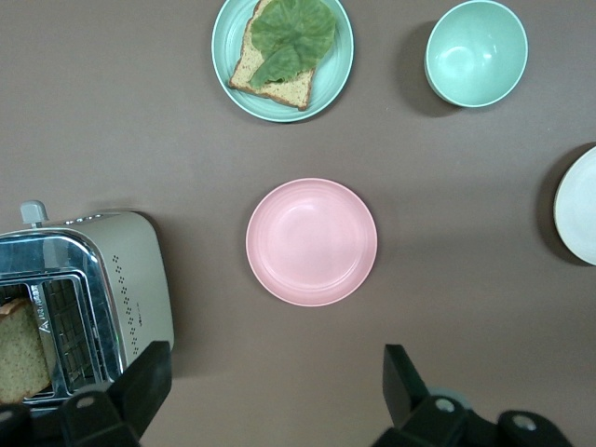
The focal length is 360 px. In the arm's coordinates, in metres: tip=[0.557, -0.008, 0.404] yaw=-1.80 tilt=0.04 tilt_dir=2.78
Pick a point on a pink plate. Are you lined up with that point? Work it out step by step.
Pink plate: at (312, 240)
Going straight down, the gripper lands at: (295, 235)
Offset right in the picture: about 0.026 m
Offset up in the picture: about -0.008 m
Picture right, in the arm's axes = (cos(yaw), sin(yaw)) = (cos(-1.80), sin(-1.80)) = (-0.227, -0.974)
Picture up, in the arm's axes = (-sin(yaw), cos(yaw)) = (0.974, -0.227)
Move = offset right * picture right + offset up * picture up = 0.026 * (-0.227, -0.974) + (-0.008) * (0.974, -0.227) = (-0.014, -0.024) m
New position = tip + move = (0.557, -0.008) + (-0.014, -0.024) = (0.543, -0.032) m
Distance to move = sqrt((-0.014)^2 + (-0.024)^2) = 0.028 m
Lined up (within 0.02 m)? 0.028 >= 0.02, so no
